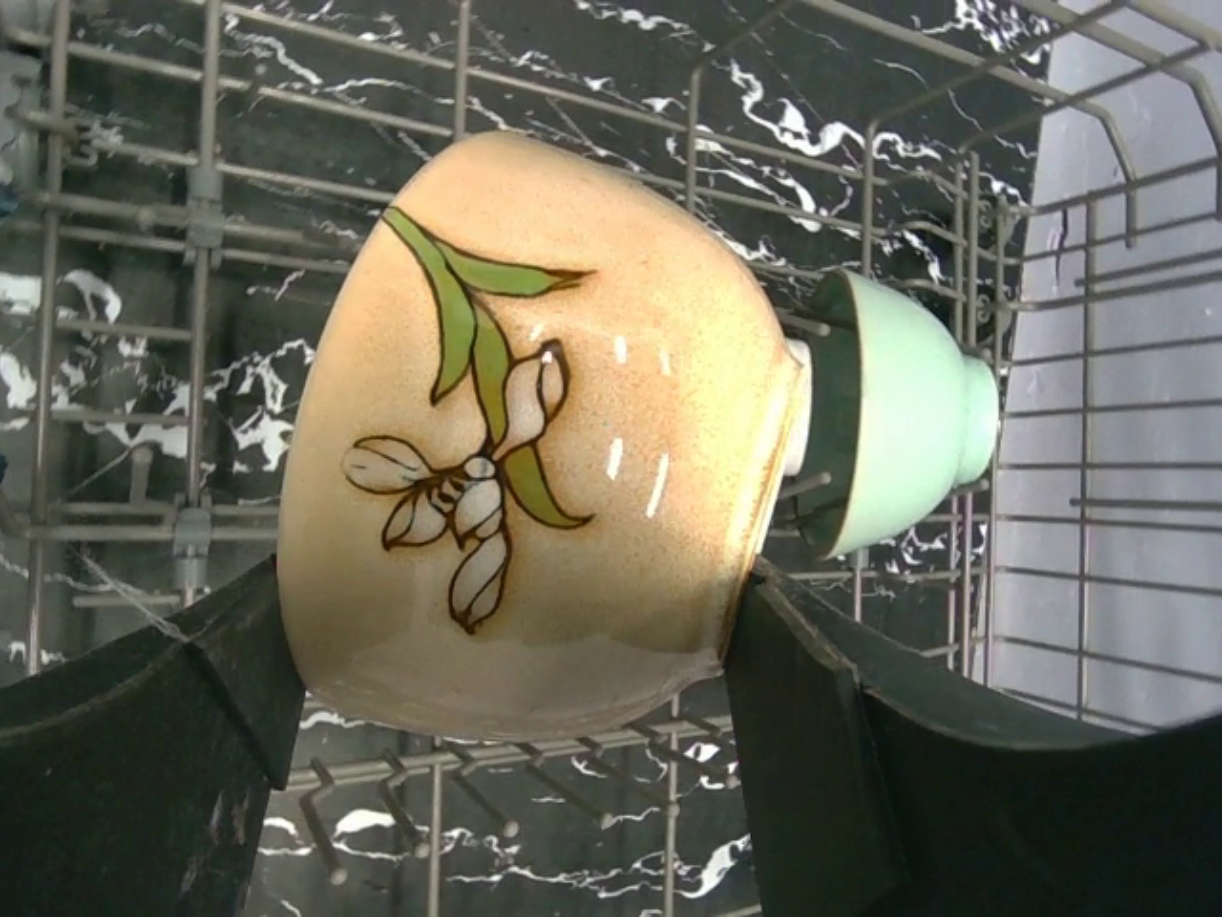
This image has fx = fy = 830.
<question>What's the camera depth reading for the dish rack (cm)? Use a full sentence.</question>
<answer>The distance from the camera to the dish rack comes out to 47.1 centimetres.</answer>
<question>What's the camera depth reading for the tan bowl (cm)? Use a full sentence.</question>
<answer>The distance from the camera to the tan bowl comes out to 11.2 centimetres.</answer>
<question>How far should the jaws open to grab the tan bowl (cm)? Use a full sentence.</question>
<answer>In reality, the tan bowl is 7.1 centimetres wide.</answer>
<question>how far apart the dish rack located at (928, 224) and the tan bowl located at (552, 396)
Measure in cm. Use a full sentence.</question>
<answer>Measured point to point, the dish rack located at (928, 224) and the tan bowl located at (552, 396) are 43.5 centimetres apart.</answer>
